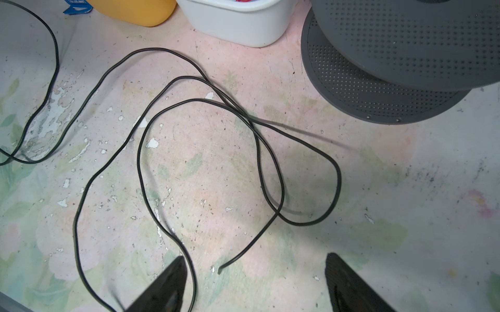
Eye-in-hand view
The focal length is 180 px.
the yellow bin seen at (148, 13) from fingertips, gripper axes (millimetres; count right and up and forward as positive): [-137, 149, 233]
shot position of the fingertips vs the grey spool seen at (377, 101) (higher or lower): lower
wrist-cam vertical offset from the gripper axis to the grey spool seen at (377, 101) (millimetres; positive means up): 57
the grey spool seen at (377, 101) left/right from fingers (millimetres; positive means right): 141
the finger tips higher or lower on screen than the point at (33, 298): higher
